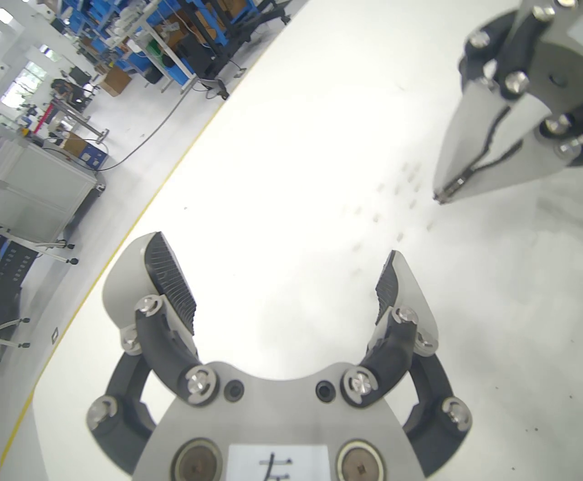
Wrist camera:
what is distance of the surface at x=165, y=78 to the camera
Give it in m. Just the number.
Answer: 3.246
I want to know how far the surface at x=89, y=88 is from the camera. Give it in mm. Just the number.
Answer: 5635
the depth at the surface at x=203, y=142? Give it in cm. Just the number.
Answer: 35.6
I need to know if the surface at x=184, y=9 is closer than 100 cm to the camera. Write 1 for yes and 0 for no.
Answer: 0
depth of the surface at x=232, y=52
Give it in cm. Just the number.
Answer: 197.3
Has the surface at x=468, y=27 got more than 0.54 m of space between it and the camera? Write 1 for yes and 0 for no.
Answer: 0
